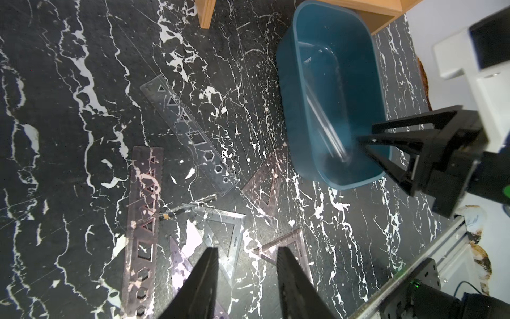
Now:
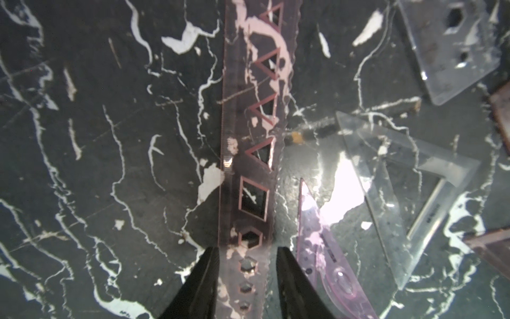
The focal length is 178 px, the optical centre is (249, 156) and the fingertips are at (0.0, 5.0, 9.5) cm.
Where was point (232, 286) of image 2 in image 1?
[132, 312]
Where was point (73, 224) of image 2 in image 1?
[19, 290]
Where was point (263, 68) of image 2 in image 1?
[148, 190]
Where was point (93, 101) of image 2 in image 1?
[58, 213]
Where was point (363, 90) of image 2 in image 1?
[192, 194]
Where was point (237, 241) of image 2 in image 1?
[135, 278]
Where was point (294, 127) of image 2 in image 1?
[164, 212]
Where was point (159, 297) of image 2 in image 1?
out of view
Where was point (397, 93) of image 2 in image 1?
[206, 193]
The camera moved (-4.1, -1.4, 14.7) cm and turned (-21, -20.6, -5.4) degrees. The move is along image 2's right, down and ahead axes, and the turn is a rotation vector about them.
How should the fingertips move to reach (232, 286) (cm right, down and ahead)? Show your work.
Match in image 1: (132, 312)
Lens distortion: small
Without the rotation = (132, 312) rotated by (21, 20.6, 5.4) degrees = (214, 204)
Disparity in y = 204 - 286 = -82 px
Pixels from centre = 204 - 156 = 48 px
Depth = (focal length · move down - pixels from centre · move ahead) / disparity = (178 · (-1.4) - 48 · 14.7) / (-82) = (-249.2 - 705.6) / (-82) = -954.8 / (-82) = 11.6 cm
Right of the camera ≈ -1.1 cm
Down from the camera ≈ 8.0 cm
Offset = (right, down, depth) - fingertips = (-1.1, 8.0, 11.6) - (0.0, 5.0, 9.5) = (-1.1, 3.0, 2.1) cm
Between the fingers? no
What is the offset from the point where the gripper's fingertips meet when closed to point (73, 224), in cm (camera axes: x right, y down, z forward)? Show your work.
Match in image 1: (19, 290)
Lens distortion: small
Without the rotation = (19, 290) rotated by (21, 20.6, 5.4) degrees = (151, 175)
Disparity in x = 151 - 73 = 78 px
Pixels from centre = 151 - 249 = -98 px
Depth = (focal length · move right - pixels from centre · move ahead) / disparity = (178 · (-4.1) - (-98) · 14.7) / 78 = (-729.8 - (-1440.6)) / 78 = 710.8 / 78 = 9.1 cm
Right of the camera ≈ -9.0 cm
Down from the camera ≈ 3.3 cm
Offset = (right, down, depth) - fingertips = (-9.0, 3.3, 9.1) - (0.0, 5.0, 9.5) = (-9.0, -1.7, -0.4) cm
Between the fingers? no
